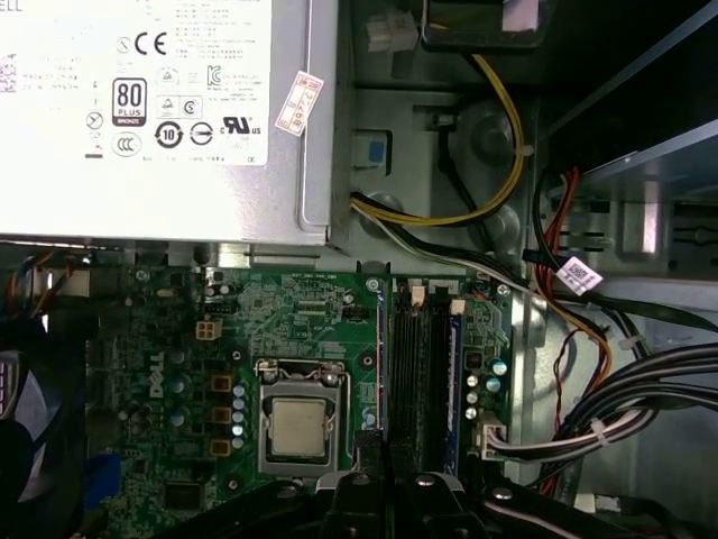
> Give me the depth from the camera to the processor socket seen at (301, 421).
24.7 centimetres
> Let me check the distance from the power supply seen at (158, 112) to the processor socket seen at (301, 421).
18.4 centimetres
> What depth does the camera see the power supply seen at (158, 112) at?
11.0 centimetres
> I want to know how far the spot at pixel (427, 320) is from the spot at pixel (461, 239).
5.1 centimetres
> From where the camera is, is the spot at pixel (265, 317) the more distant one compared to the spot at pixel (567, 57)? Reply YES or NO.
YES
